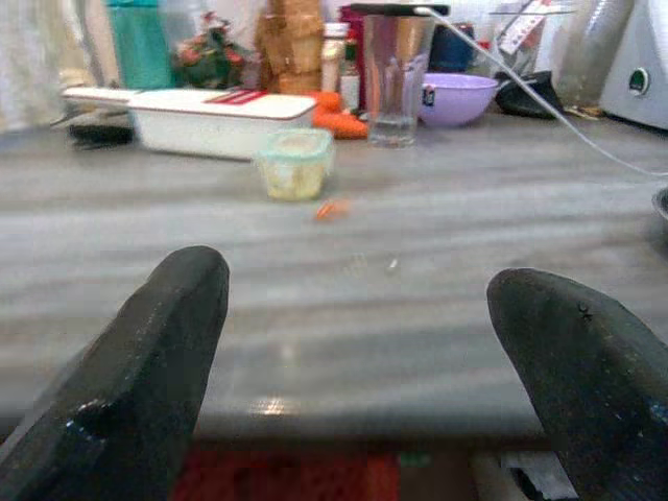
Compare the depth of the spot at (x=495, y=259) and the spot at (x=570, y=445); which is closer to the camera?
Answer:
spot at (x=570, y=445)
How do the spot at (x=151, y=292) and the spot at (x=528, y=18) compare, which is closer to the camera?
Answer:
spot at (x=151, y=292)
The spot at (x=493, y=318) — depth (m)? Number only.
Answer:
0.106
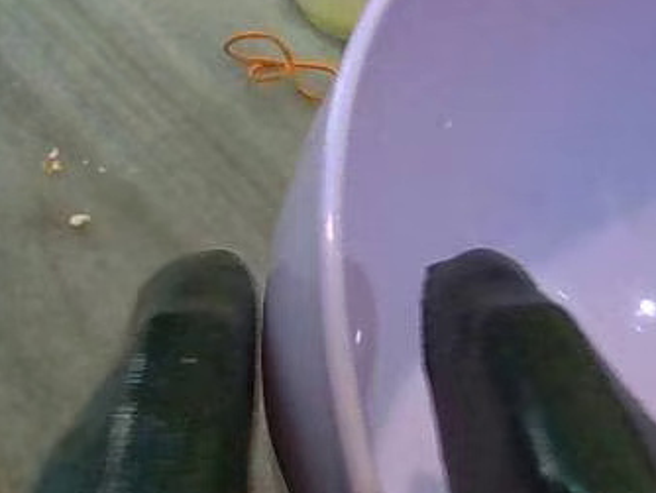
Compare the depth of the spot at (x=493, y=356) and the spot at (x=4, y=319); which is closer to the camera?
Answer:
spot at (x=493, y=356)
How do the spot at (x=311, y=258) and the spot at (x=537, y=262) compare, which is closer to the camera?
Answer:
spot at (x=311, y=258)
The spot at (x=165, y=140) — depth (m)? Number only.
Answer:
0.199
